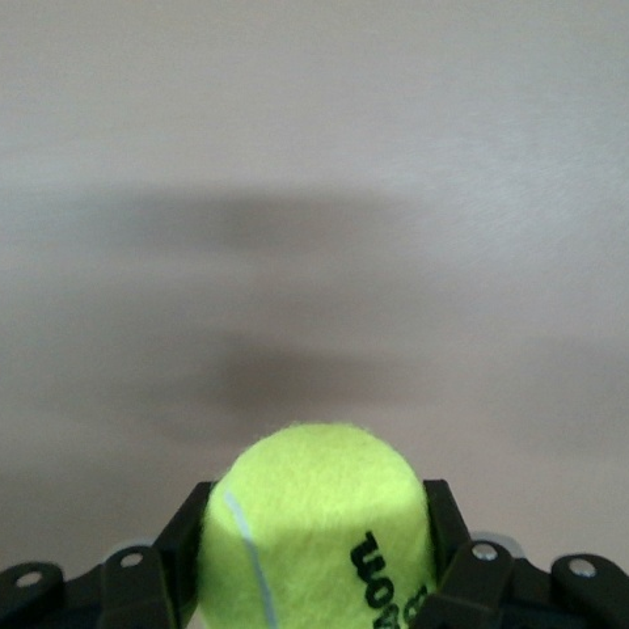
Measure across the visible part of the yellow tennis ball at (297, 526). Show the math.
Physical size ≈ 5.3 cm
Edges: (203, 526), (427, 526)
Apparent size = 427 - 203 = 224 px
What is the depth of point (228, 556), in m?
0.109
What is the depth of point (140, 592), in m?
0.097
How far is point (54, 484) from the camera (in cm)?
30.7
